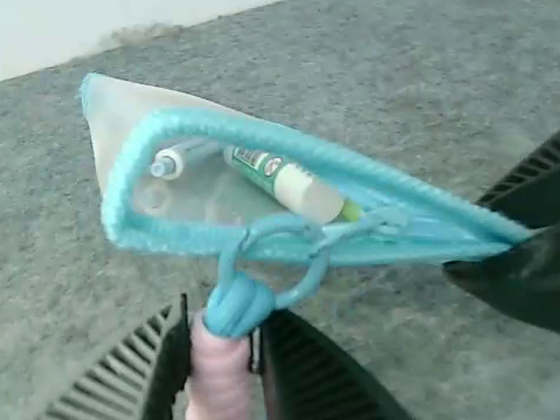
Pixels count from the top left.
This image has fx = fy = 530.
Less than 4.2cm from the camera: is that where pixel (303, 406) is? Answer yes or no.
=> No.
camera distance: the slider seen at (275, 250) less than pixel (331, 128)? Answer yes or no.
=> Yes.
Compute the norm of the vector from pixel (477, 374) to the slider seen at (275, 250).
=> 12.7cm.
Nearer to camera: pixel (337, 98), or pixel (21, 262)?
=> Pixel (21, 262).
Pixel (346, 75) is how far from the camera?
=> 36.6cm.
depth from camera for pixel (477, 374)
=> 20.9cm.
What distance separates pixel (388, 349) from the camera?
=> 22.0cm.
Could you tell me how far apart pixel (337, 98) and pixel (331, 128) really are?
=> 3.1cm.
